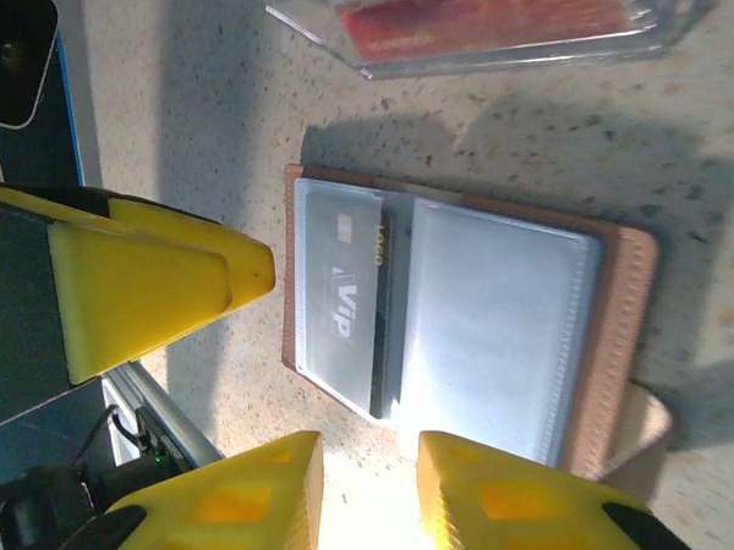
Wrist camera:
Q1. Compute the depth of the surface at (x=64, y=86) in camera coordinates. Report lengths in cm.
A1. 57.9

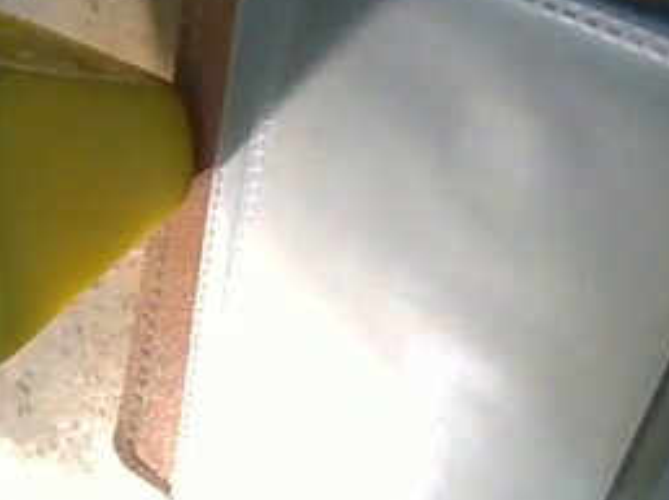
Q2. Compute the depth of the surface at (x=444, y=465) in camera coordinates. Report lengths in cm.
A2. 12.0

